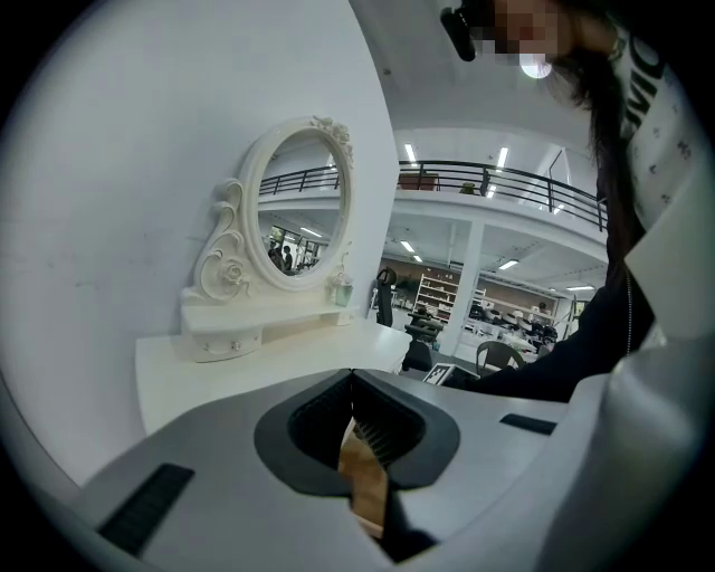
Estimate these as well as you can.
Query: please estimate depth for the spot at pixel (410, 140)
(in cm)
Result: 351.5
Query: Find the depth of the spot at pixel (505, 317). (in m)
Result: 2.224
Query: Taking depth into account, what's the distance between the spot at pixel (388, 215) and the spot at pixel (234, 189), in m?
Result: 1.198
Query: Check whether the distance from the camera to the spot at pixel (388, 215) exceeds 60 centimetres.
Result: yes
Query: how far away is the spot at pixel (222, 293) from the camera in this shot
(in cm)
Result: 37.8
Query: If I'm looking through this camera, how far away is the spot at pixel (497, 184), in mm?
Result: 2493
